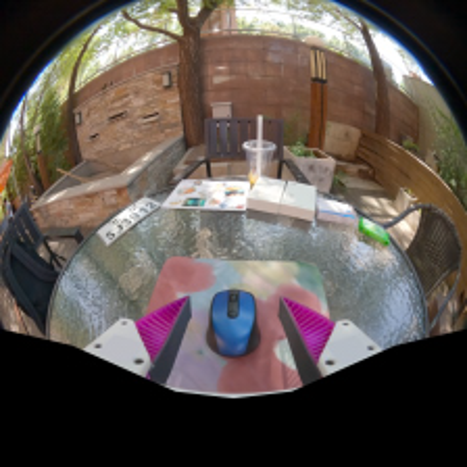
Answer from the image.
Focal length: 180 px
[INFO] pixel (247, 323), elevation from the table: 4 centimetres
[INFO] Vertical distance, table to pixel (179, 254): 0 centimetres
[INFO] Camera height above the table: 23 centimetres
